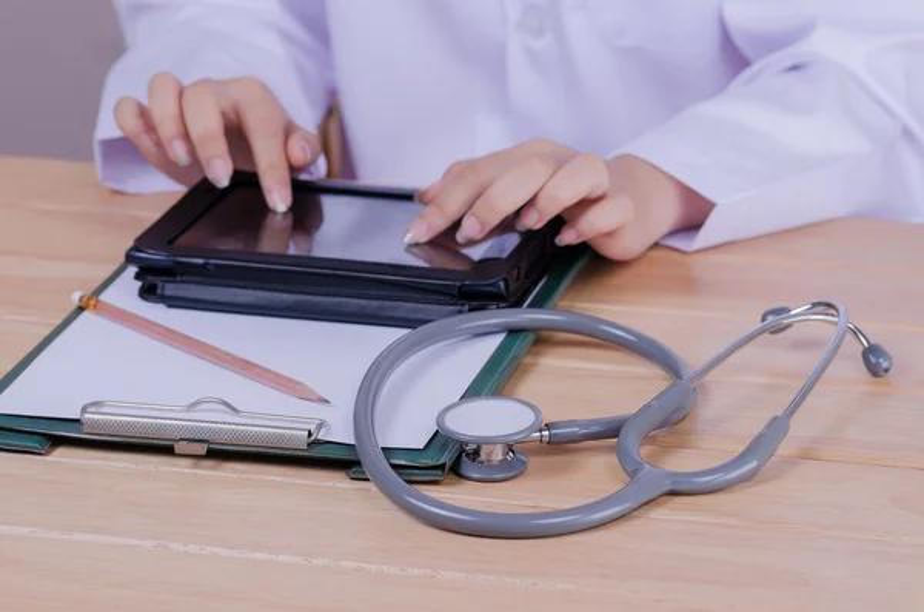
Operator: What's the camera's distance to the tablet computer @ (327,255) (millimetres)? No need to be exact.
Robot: 1056
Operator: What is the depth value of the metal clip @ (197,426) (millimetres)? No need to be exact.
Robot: 899
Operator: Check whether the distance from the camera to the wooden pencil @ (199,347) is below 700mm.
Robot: nope
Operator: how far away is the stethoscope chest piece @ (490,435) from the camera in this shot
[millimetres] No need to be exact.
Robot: 883
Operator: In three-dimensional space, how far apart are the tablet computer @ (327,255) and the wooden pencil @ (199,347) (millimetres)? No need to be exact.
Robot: 101
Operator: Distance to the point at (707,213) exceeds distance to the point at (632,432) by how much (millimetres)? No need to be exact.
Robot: 288
